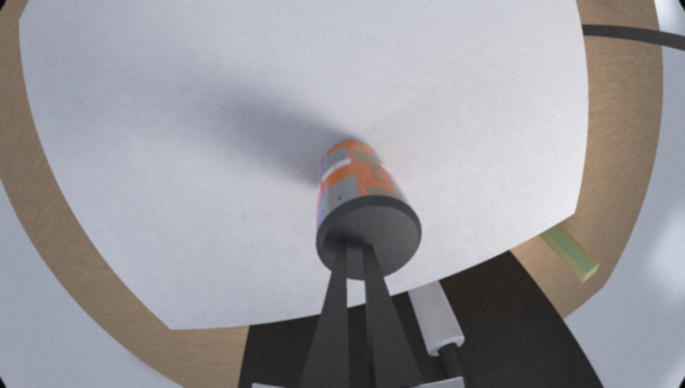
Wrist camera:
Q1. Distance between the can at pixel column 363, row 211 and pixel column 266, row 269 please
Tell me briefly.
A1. Roughly 23.1 cm.

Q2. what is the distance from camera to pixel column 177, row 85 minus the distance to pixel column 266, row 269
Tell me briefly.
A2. Approximately -11.6 cm.

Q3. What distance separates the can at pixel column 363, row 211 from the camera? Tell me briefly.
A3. Roughly 12.7 cm from the viewpoint.

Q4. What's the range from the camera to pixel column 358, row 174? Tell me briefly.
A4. I'd estimate 15.5 cm.

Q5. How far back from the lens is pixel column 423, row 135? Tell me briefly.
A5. About 23.5 cm from the camera.

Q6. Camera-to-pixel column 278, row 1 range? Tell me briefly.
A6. It's 16.4 cm away.

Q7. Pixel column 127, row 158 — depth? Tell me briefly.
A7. Pixel column 127, row 158 sits about 21.5 cm away.

